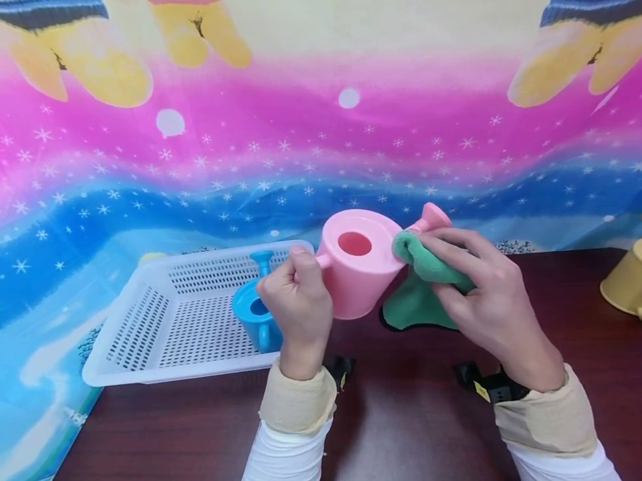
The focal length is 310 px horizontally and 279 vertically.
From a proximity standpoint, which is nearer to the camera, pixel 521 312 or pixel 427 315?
pixel 521 312

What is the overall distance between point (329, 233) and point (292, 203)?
0.271m

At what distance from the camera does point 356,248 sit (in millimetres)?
312

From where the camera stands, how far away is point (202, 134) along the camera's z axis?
0.467 metres

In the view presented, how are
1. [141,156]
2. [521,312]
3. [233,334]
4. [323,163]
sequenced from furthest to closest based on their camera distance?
[233,334], [323,163], [141,156], [521,312]

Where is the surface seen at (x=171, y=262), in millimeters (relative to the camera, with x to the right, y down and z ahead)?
(-295, 48, 627)

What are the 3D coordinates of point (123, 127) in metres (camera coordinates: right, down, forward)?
(-0.256, -0.165, 0.412)

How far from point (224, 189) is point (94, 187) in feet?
0.696

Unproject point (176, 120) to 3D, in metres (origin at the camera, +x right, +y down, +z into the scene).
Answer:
(-0.201, -0.186, 0.440)

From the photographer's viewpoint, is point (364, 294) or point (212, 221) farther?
point (212, 221)

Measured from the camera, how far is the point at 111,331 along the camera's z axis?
1.626 ft

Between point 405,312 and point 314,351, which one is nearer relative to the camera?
point 314,351

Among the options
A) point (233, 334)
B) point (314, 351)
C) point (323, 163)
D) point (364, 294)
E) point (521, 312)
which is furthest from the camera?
point (233, 334)

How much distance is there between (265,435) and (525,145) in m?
0.506

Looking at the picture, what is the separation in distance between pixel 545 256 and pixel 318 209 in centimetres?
52.3

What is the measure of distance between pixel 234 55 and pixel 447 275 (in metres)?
0.377

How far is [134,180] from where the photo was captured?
0.509 meters

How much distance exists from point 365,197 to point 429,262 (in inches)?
11.27

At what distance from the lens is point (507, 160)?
449mm

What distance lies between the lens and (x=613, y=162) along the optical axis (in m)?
0.502

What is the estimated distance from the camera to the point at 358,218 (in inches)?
13.17

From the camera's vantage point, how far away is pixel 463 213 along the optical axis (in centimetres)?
57.3

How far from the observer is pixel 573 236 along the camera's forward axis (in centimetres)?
60.8
